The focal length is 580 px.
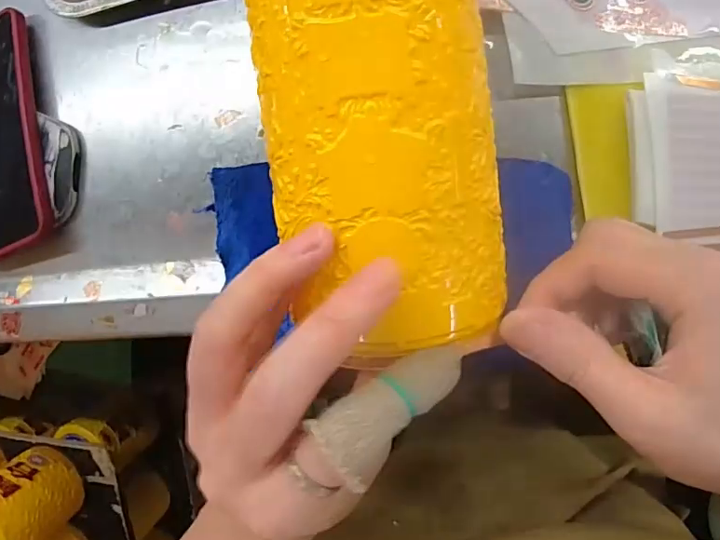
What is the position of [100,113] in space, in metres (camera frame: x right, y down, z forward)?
(-0.163, -0.099, 0.326)

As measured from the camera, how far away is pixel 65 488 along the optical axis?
20.16 inches

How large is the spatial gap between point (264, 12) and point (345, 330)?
0.364 ft

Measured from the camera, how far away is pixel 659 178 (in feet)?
0.883

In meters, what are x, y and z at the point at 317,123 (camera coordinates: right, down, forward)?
(-0.013, -0.047, 0.179)

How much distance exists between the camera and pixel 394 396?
180 millimetres

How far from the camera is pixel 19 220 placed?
31.3 cm

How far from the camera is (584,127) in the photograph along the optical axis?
0.955 ft

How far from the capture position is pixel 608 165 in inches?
11.41

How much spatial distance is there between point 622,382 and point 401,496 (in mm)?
199

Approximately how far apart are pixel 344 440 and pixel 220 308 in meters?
0.059

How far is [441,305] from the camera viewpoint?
0.193 meters

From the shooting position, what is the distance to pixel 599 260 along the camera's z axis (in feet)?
0.644

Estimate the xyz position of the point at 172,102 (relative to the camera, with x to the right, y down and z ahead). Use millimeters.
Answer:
(-112, -101, 320)

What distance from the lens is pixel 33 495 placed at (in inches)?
18.26
